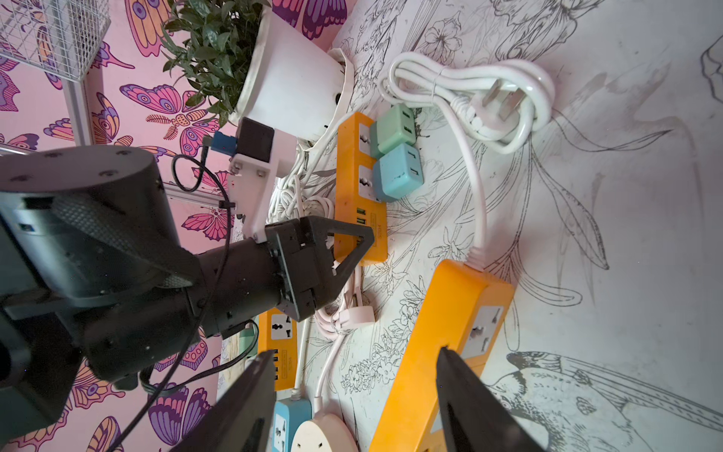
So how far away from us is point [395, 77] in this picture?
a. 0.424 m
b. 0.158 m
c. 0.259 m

c. 0.259 m

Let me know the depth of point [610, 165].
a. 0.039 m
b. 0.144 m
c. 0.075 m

b. 0.144 m

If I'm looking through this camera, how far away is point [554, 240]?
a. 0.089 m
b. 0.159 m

b. 0.159 m

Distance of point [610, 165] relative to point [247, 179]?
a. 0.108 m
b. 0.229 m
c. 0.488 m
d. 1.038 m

b. 0.229 m

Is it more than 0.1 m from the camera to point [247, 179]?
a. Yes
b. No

a. Yes

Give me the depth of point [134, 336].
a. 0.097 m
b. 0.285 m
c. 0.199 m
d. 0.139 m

d. 0.139 m

